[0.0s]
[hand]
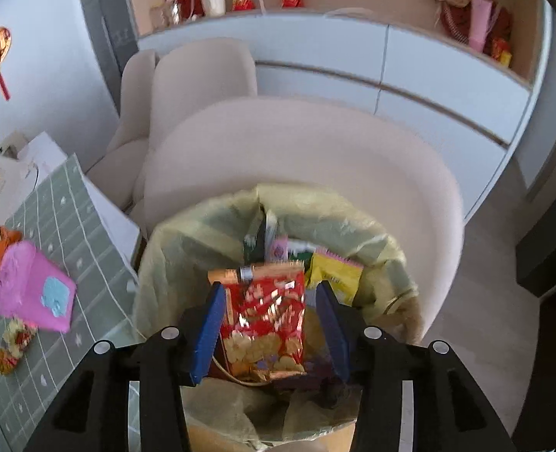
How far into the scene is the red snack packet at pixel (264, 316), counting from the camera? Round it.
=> 16 cm
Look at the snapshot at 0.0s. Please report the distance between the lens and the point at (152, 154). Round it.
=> 79 cm
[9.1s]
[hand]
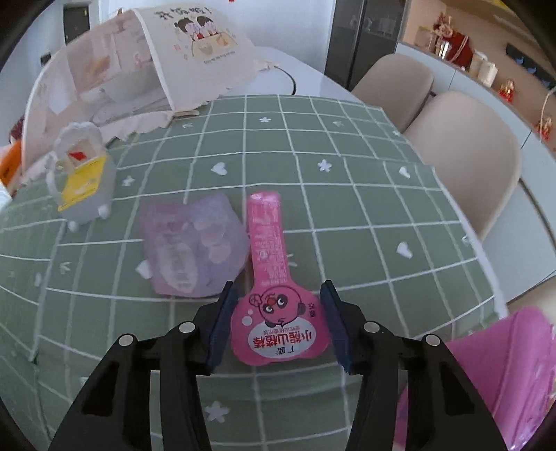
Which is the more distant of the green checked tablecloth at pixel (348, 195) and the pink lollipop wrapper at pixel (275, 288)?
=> the green checked tablecloth
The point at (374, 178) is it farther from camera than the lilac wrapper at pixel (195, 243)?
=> yes
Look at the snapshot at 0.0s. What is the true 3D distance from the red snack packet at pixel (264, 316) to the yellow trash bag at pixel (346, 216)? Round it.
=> 11 cm
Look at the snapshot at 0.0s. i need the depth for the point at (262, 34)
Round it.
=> 59 cm
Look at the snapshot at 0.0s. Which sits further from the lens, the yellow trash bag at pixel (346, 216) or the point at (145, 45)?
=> the point at (145, 45)
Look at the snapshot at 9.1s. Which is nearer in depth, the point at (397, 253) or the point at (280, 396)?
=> the point at (280, 396)
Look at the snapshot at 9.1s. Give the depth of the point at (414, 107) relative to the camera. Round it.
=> 57 cm
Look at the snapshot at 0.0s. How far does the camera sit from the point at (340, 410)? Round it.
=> 11 cm
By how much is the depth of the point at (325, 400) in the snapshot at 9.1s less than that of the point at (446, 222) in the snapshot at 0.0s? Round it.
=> 9 cm
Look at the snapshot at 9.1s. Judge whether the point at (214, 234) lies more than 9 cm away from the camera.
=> yes
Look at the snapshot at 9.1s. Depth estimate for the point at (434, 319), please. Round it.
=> 12 cm
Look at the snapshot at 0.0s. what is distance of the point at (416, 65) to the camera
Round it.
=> 43 cm
